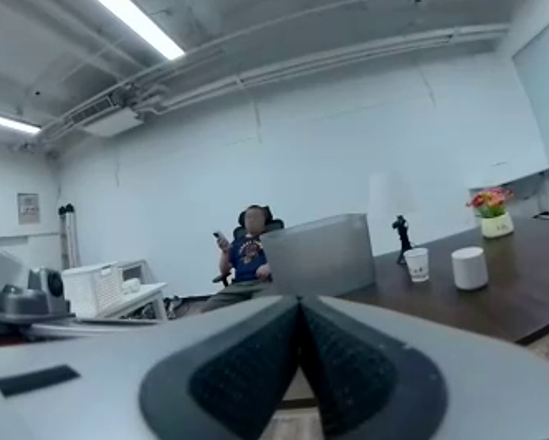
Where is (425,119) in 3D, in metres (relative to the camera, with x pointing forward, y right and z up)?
(2.666, 1.946, 1.248)

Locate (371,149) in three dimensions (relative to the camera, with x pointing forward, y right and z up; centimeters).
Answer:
(288.1, 121.7, 86.8)

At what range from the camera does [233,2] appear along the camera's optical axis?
2.36m

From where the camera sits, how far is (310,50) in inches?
109.98

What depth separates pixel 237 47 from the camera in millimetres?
2803

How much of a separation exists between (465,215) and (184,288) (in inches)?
157.30

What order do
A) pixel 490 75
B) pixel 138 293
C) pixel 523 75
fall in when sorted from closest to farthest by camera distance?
pixel 138 293 → pixel 523 75 → pixel 490 75

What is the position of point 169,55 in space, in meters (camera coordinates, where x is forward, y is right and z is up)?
(2.067, -1.095, 1.584)

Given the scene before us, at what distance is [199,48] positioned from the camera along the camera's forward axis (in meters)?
2.20

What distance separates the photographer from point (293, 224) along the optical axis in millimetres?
3194

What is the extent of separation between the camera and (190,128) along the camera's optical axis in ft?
11.37

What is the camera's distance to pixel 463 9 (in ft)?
6.93

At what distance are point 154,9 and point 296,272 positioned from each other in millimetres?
3273

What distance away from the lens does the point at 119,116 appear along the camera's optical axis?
3091 millimetres

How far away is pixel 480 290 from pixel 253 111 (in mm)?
3306

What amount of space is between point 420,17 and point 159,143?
429.4 centimetres

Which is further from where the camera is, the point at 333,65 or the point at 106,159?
the point at 106,159

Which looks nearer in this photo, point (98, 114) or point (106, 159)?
point (98, 114)

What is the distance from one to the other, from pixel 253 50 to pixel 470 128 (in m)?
3.17

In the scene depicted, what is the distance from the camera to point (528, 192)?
2.23 m

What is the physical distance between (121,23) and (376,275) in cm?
351.7

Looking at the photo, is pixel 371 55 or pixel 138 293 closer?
pixel 138 293

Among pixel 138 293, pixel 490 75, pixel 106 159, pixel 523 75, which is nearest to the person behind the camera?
pixel 138 293
